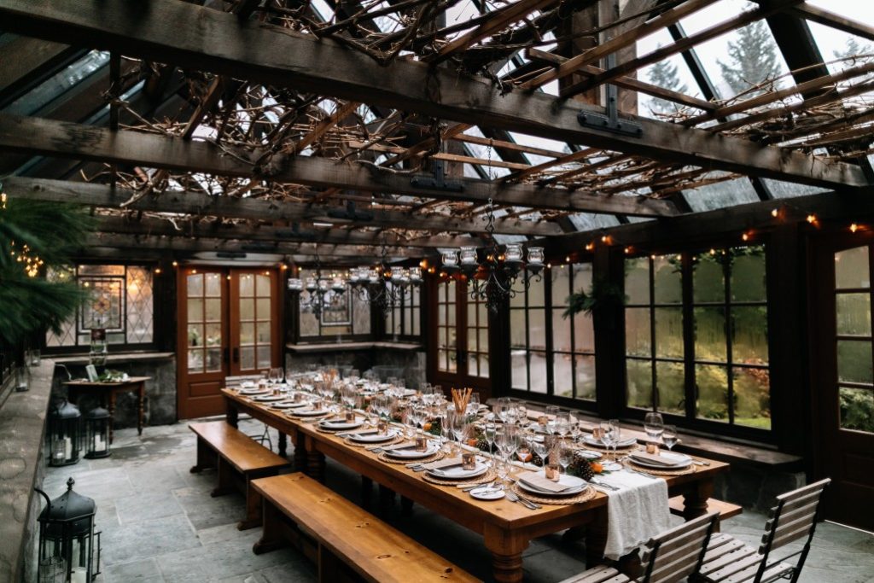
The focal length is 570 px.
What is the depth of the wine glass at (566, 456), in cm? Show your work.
Opposite edges: (565, 439), (564, 472)
Actual size ≈ 18.0 cm
Size in pixels = sqrt((565 - 564)^2 + (472 - 439)^2) = 33 px
Depth = focal length * actual size / size in pixels = 570 * 18.0 / 33 = 310.9 cm
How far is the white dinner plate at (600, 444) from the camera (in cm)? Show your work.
Opposite edges: (581, 440), (636, 443)
Actual size ≈ 35.7 cm
Size in pixels = sqrt((636 - 581)^2 + (443 - 440)^2) = 55 px
Depth = focal length * actual size / size in pixels = 570 * 35.7 / 55 = 370.0 cm
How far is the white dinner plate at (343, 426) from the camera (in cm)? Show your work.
Opposite edges: (318, 426), (362, 426)
Actual size ≈ 33.2 cm
Size in pixels = 362 - 318 = 44 px
Depth = focal length * actual size / size in pixels = 570 * 33.2 / 44 = 430.1 cm
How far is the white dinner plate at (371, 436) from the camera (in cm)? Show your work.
Opposite edges: (345, 437), (396, 436)
Actual size ≈ 34.7 cm
Size in pixels = sqrt((396 - 345)^2 + (437 - 436)^2) = 51 px
Depth = focal length * actual size / size in pixels = 570 * 34.7 / 51 = 387.8 cm
